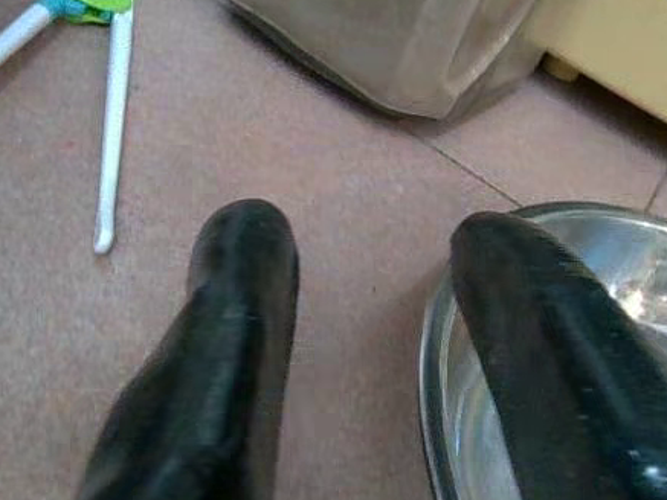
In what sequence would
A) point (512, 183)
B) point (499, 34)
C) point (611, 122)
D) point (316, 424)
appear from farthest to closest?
point (611, 122) → point (512, 183) → point (499, 34) → point (316, 424)

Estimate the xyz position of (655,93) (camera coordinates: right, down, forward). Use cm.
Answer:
(13.9, -6.8, 25.8)

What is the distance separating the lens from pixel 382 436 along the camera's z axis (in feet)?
0.46

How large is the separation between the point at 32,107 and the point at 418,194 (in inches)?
4.89

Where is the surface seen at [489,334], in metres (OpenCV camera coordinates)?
(0.024, 0.013, 0.093)

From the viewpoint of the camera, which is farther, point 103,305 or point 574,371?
point 103,305

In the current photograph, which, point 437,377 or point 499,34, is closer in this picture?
point 437,377

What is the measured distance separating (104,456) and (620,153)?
0.27 m

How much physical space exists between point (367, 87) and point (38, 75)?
10.9 cm

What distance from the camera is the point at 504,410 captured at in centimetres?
8.6

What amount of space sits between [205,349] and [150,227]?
10.3 centimetres

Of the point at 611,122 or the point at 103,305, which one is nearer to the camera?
the point at 103,305

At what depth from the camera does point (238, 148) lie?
19.7 cm

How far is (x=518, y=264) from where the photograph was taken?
8.3 centimetres

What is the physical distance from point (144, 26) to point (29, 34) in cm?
5.2

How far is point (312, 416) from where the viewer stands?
0.456 ft

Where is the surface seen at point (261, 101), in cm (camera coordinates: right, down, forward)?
(-2.6, -5.4, 22.0)

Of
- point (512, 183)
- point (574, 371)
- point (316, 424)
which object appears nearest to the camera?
point (574, 371)

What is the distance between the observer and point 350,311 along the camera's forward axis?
0.16m

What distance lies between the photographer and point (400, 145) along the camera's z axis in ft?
0.74

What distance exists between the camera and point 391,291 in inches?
6.80

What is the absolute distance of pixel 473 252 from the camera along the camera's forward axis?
4.03 inches

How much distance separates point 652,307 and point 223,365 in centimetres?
17.8
